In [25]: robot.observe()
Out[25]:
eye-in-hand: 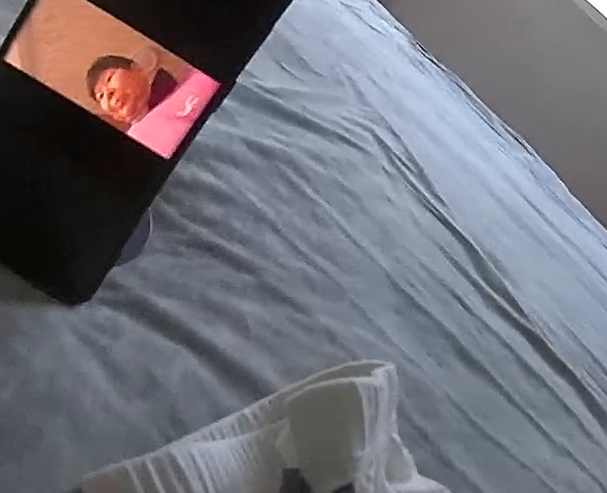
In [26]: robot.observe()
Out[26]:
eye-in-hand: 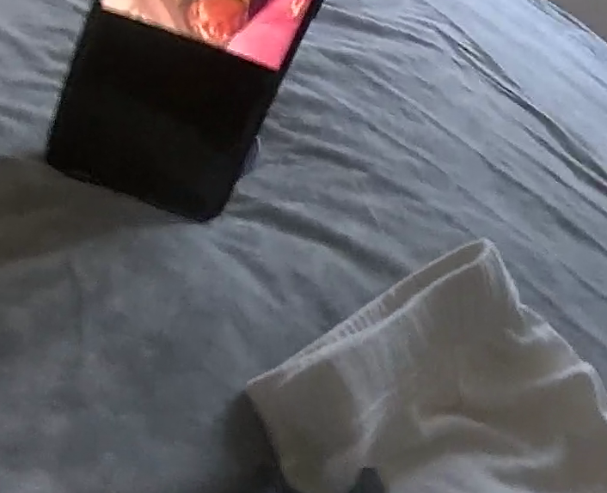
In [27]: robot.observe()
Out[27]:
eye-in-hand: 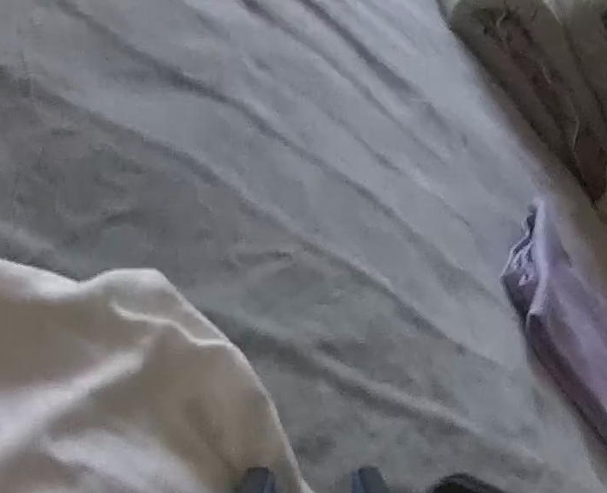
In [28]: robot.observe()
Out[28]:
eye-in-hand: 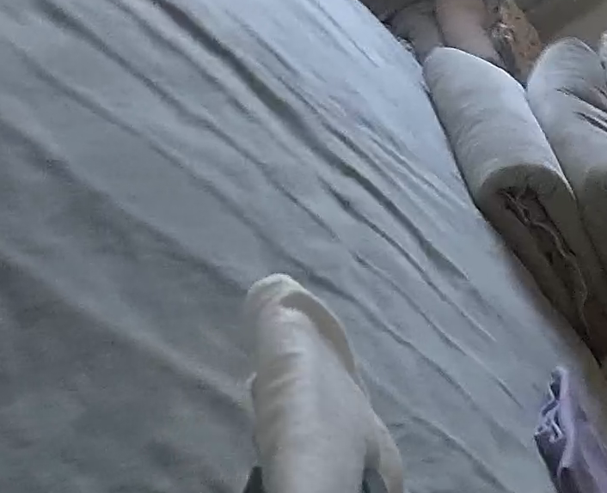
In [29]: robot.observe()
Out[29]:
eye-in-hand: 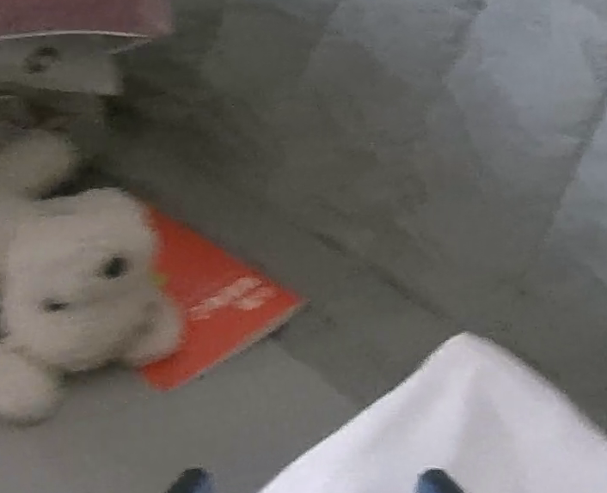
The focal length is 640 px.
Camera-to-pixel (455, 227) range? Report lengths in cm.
about 55.1 cm

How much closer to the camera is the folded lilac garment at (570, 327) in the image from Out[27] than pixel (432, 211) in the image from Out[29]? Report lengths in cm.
15.3 cm

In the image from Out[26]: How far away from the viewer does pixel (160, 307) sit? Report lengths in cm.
about 19.4 cm

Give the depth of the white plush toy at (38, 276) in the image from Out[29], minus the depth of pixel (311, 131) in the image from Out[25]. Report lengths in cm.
-7.0 cm

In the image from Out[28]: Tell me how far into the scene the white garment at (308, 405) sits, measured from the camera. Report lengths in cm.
about 14.2 cm

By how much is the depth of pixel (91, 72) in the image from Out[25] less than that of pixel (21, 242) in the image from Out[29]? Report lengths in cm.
24.9 cm

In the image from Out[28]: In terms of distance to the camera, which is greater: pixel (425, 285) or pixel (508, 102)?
pixel (508, 102)

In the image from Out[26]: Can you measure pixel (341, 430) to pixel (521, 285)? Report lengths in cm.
about 18.0 cm

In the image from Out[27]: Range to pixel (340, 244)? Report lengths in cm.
about 27.8 cm

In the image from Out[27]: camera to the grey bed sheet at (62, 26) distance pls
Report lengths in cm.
about 21.8 cm

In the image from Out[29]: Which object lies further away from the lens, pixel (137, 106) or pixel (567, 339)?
pixel (137, 106)

